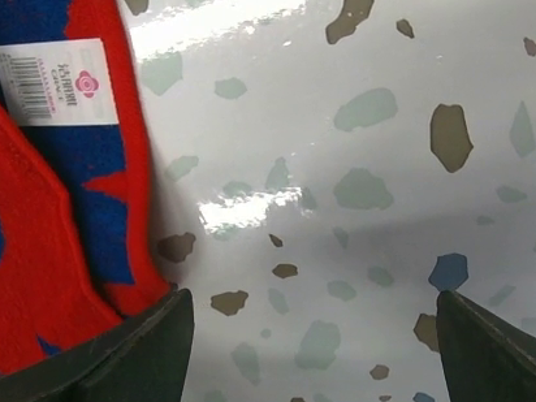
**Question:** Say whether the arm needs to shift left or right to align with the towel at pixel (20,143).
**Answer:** Left.

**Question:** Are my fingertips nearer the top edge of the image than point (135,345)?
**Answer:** Yes.

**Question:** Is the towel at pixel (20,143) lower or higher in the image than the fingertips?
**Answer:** Higher.

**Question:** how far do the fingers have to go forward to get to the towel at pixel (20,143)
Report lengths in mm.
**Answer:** About 70 millimeters.

